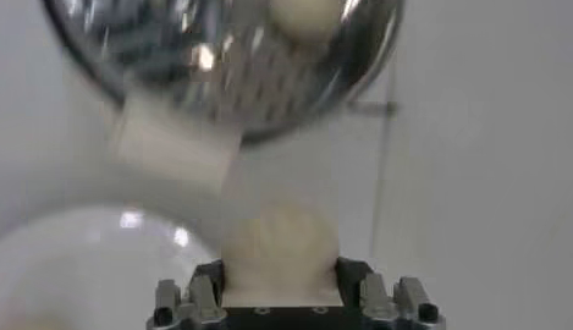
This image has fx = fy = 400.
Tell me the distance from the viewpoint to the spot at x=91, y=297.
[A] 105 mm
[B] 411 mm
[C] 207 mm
[B] 411 mm
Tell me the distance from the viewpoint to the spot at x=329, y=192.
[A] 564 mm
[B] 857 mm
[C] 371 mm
[A] 564 mm
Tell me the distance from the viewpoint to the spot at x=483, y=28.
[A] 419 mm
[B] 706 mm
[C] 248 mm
[B] 706 mm
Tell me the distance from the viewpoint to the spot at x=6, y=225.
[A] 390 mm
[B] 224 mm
[A] 390 mm
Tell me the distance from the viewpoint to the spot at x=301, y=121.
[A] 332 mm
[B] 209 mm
[A] 332 mm
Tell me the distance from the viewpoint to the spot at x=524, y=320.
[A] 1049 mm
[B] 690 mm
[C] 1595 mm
[B] 690 mm
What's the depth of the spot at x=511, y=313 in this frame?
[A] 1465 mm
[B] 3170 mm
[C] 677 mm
[C] 677 mm
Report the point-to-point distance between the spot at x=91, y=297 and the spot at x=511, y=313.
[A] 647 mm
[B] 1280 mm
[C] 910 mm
[A] 647 mm
